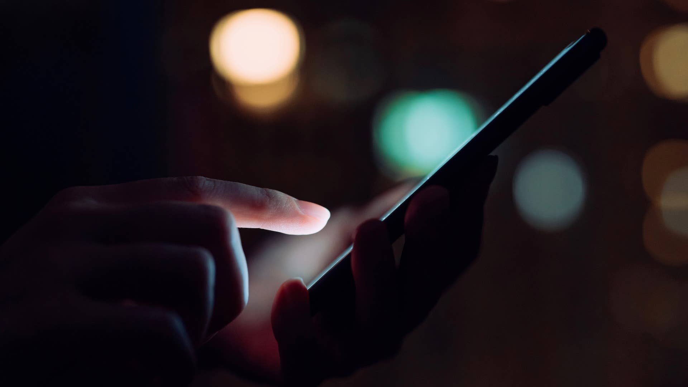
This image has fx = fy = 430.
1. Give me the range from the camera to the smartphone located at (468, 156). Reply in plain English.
From the viewpoint of this photo, the smartphone located at (468, 156) is 0.156 metres away.
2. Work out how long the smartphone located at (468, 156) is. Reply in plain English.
Based on the photo, the length of the smartphone located at (468, 156) is estimated at 0.145 metres.
